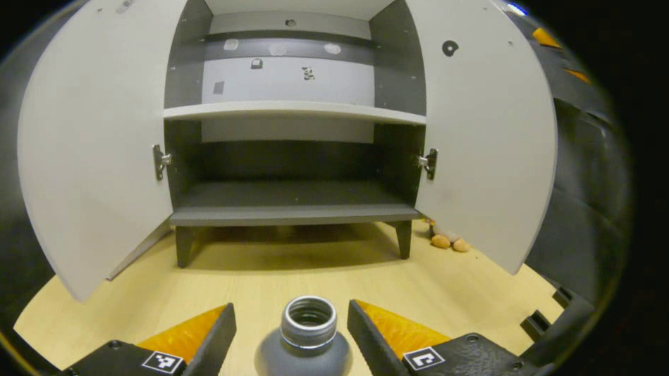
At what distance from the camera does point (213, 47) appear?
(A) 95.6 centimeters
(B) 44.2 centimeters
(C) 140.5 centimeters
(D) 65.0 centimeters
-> B
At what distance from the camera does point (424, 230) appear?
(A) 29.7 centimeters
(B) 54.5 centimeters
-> B
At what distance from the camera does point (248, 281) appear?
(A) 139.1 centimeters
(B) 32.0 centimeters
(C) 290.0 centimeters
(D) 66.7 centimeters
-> B
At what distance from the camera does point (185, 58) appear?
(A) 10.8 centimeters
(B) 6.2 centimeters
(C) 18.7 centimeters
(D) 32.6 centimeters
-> D
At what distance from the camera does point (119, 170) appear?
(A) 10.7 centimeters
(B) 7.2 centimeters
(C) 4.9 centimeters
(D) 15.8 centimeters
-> D
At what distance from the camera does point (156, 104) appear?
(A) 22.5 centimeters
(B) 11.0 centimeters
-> A
